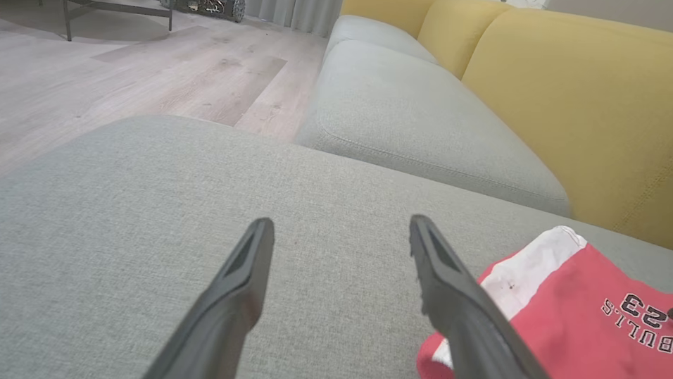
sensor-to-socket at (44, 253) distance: socket not visible
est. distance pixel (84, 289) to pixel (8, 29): 203 cm
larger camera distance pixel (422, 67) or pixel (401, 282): pixel (422, 67)
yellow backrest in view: yes
